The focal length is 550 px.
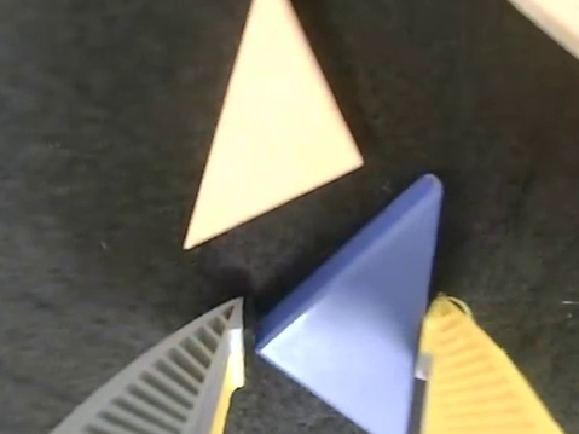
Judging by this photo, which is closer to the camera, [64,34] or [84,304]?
[64,34]

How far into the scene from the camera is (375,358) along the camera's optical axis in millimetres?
113

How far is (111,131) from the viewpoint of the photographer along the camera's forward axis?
0.095 metres

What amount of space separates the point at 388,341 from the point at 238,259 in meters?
0.035

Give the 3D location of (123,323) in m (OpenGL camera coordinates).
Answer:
(-0.034, -0.022, -0.112)

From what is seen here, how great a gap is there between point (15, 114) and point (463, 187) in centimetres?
8.1

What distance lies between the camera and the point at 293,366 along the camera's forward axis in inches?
4.43

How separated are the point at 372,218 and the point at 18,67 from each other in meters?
0.067

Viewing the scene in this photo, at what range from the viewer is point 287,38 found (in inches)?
3.40

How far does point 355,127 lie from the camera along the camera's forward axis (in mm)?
99

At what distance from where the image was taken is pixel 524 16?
3.67 inches

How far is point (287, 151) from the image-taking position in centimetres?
9.4

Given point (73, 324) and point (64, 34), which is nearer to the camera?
point (64, 34)

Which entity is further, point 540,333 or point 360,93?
point 540,333

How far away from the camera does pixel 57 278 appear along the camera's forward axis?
10.6cm

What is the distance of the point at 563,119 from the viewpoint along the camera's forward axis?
10.1 centimetres

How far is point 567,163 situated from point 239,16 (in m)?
0.066

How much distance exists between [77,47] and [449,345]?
85 millimetres

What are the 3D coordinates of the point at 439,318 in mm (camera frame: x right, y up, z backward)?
(30, -21, -112)

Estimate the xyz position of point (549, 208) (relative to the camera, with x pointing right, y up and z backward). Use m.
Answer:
(0.050, 0.002, -0.109)
